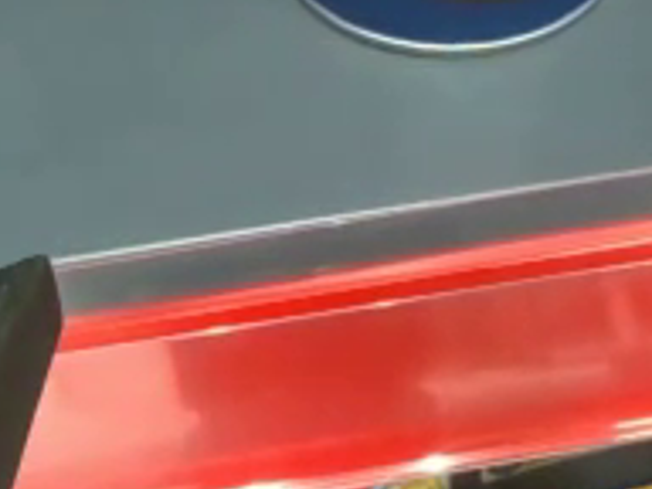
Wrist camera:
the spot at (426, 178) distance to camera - 18.8 cm.
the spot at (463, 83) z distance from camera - 20.4 cm.
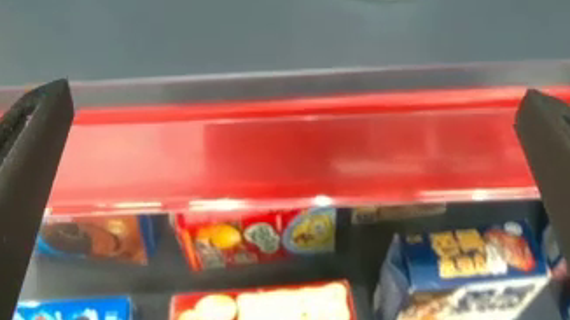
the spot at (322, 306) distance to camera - 47.2 cm.
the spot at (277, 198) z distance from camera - 20.6 cm.
